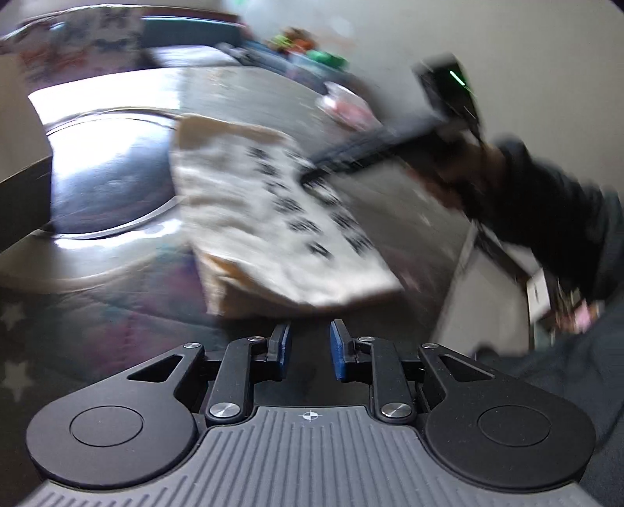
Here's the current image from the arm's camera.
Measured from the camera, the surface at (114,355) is 0.131 m away.
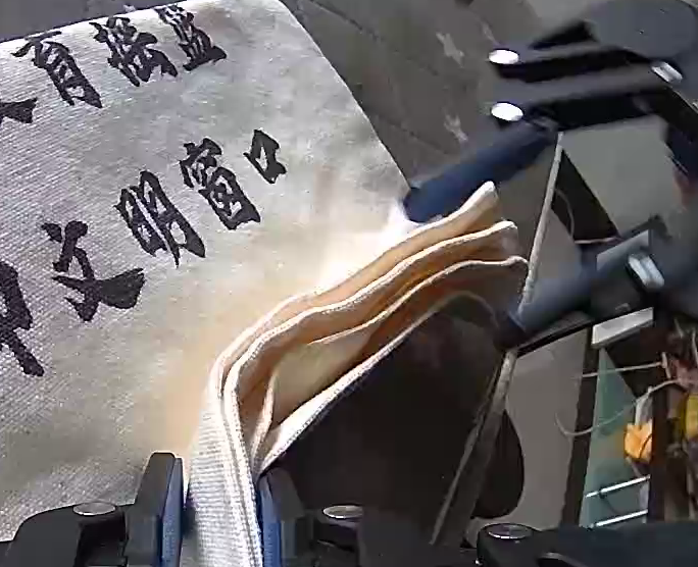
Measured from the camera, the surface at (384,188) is 0.254 m away.
